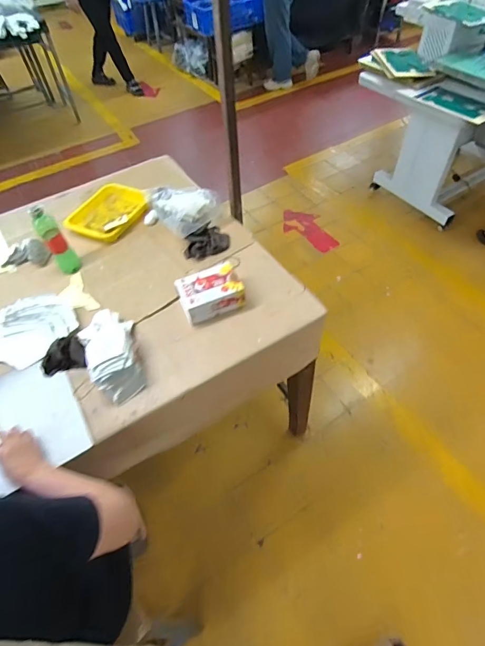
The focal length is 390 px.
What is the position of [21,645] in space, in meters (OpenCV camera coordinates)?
(-0.174, 0.255, 0.308)

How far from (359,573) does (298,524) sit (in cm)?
23.0

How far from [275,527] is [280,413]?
39.8 cm

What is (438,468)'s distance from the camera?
4.538 ft

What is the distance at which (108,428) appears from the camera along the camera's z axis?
0.811 m

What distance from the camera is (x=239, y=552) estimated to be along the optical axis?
1.296 m

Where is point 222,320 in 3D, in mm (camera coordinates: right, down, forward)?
(-51, -7, 983)

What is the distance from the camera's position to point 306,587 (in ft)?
3.986

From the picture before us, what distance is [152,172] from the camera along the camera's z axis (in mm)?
1343

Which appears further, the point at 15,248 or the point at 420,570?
the point at 420,570

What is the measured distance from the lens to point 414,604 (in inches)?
46.31

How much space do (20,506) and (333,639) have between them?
1.036m

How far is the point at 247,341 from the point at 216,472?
745 mm

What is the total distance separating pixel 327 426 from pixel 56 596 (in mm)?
1106

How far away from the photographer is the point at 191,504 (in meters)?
1.367

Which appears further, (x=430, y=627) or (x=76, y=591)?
(x=430, y=627)

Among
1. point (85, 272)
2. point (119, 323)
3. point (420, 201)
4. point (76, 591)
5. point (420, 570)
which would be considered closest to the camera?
point (76, 591)

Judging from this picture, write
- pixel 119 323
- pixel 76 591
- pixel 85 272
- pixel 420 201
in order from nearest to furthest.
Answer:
1. pixel 76 591
2. pixel 119 323
3. pixel 85 272
4. pixel 420 201

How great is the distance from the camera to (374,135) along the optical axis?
8.109 feet

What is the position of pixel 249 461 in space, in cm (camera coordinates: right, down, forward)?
(2.7, 53.4, 150.9)

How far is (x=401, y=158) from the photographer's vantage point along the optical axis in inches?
79.24

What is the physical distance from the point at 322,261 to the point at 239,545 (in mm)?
1356

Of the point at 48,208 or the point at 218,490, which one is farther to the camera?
the point at 218,490
